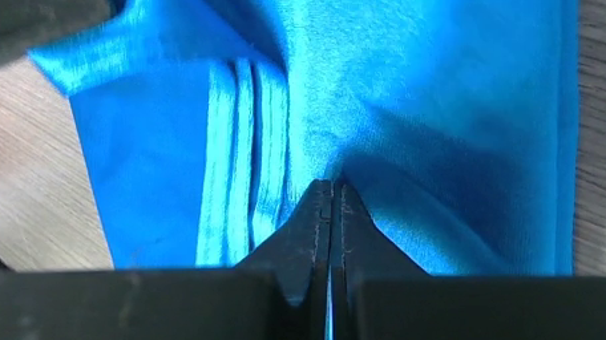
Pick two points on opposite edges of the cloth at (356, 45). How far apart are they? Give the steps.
Real size ~ 11.6 cm
Edges: (52, 45), (576, 45)
Size in the image = 576 - 52 = 524 px
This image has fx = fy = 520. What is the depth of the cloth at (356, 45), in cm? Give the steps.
Depth = focal length * real size / size in the image = 520 * 11.6 / 524 = 11.5 cm
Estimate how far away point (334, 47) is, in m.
0.127
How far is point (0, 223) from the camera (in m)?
0.353
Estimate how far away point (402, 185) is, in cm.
13.2
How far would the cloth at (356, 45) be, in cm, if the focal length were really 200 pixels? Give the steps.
Depth = focal length * real size / size in the image = 200 * 11.6 / 524 = 4.4 cm
